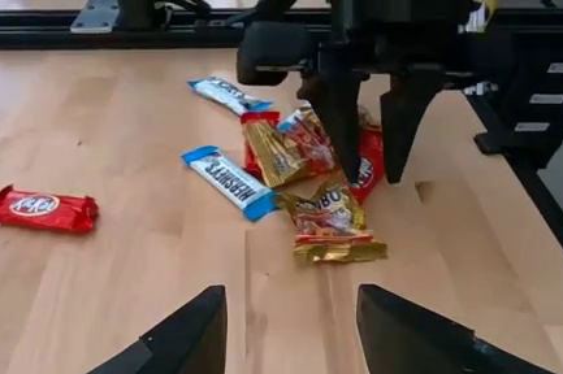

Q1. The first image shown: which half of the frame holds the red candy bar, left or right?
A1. left

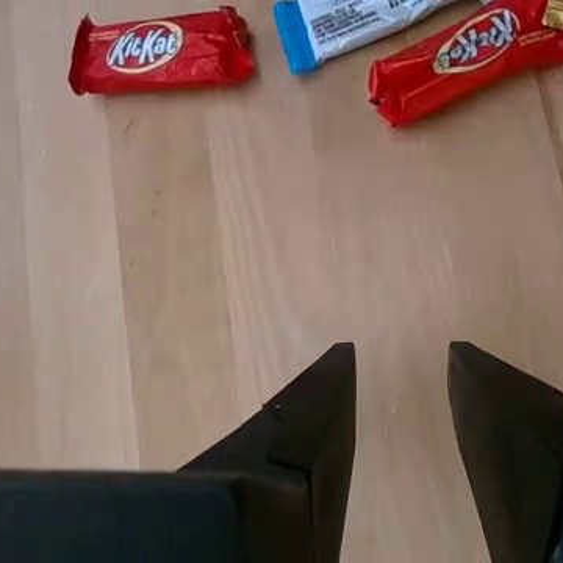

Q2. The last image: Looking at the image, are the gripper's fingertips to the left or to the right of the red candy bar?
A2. right

